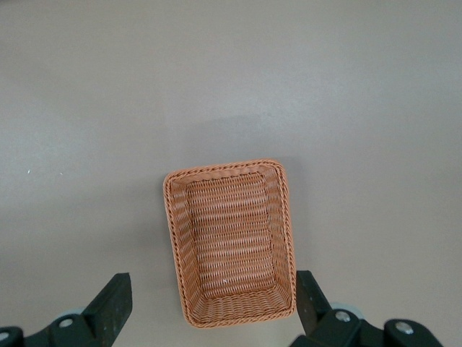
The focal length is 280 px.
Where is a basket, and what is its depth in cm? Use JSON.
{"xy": [228, 216], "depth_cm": 60.9}
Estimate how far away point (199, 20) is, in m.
0.56
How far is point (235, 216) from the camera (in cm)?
60.9
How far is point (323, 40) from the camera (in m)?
0.57
